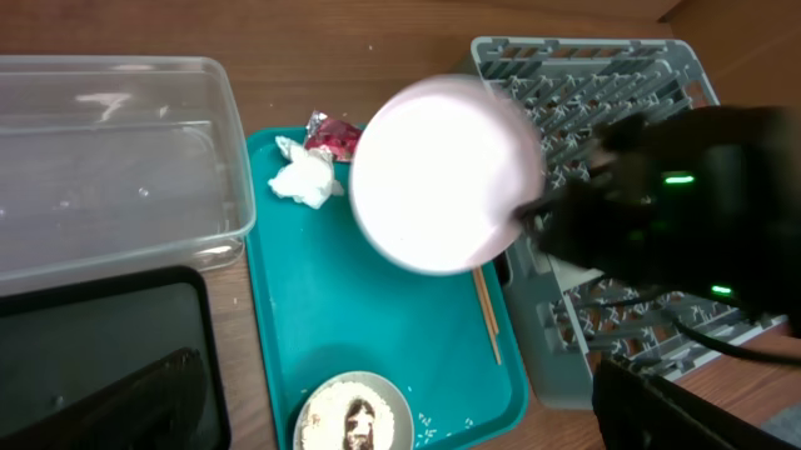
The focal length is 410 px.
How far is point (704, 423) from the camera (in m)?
0.063
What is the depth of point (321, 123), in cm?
49.4
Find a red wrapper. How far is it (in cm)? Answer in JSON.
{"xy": [332, 133], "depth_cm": 49.8}
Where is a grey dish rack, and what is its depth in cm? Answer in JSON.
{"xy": [582, 81], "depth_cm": 70.4}
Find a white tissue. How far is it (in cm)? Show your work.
Pixel: (304, 181)
Opposite edges: (298, 202), (315, 149)
Apparent size = √((315 - 298)² + (202 - 149)²) = 56 px
True size ≈ 6.5 cm
Distance from the camera = focal length × true size / apparent size = 410 × 6.5 / 56 = 47.6 cm
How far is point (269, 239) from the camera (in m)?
0.464
